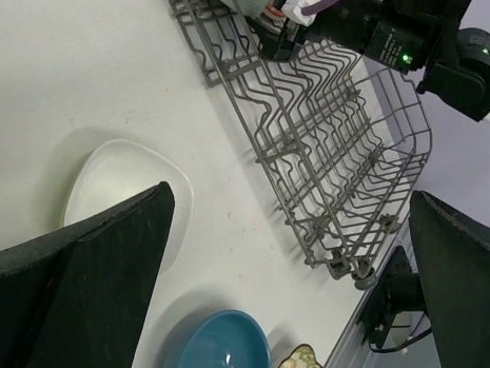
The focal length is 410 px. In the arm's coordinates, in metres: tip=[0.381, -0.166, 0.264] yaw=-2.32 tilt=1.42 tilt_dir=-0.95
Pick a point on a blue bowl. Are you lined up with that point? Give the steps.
Blue bowl: pixel (219, 361)
Going straight down, the gripper lands at: (19, 262)
Error right in the image ≈ 0.195 m
Error up in the image ≈ -0.066 m
Image right, in the arm's axes = (cos(yaw), sin(yaw)) = (cos(-2.32), sin(-2.32)) = (-0.681, -0.732)
Image up, in the arm's axes = (-sin(yaw), cos(yaw)) = (0.732, -0.681)
Move = error right * image right + error up * image up = 0.195 * (-0.681, -0.732) + (-0.066) * (0.732, -0.681) = (-0.181, -0.098) m
Goal = tip + move = (0.381, -0.166) + (-0.181, -0.098) = (0.200, -0.264) m
Length of the move = sqrt((-0.181)^2 + (-0.098)^2) = 0.206 m
Lined up (within 0.02 m)? 0.206 >= 0.02, so no
